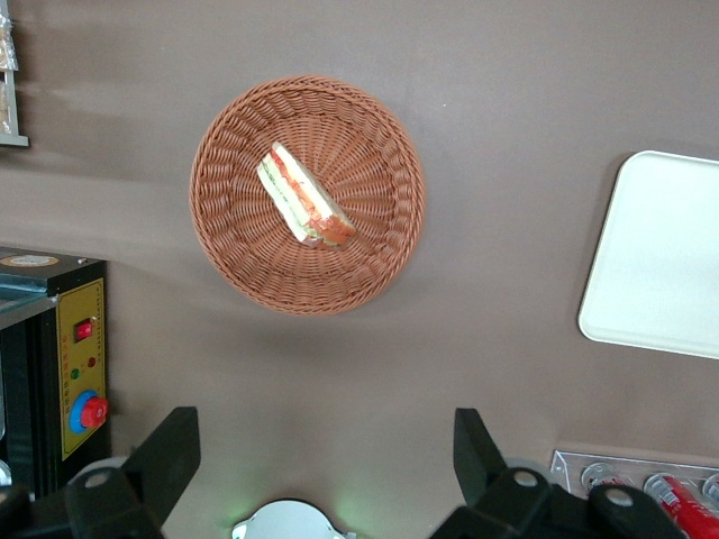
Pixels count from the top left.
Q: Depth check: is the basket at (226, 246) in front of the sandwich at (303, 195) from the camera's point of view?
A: no
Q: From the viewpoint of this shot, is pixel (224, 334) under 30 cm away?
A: no
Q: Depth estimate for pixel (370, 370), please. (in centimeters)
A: about 64.4 cm
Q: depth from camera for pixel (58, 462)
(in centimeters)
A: about 55.9 cm
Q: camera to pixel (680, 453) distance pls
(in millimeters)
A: about 664 mm
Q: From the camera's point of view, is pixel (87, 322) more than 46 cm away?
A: yes
